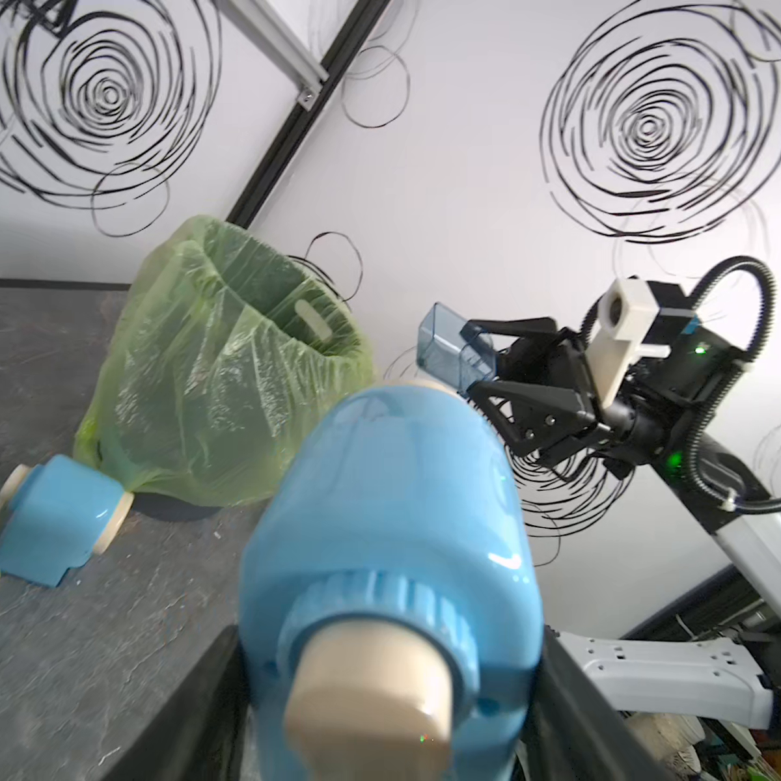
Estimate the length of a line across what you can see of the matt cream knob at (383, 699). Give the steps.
Real span: about 2.4 cm
Edges: (287, 699), (453, 699)
Span in the image = 453 - 287 = 166 px
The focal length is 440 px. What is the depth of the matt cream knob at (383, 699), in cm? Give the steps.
Depth = focal length * real span / span in the image = 440 * 2.4 / 166 = 6.4 cm
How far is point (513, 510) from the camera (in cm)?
8.6
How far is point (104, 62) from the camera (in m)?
0.481
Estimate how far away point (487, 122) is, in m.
0.697
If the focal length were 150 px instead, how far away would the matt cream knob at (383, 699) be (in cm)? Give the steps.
Depth = focal length * real span / span in the image = 150 * 2.4 / 166 = 2.2 cm
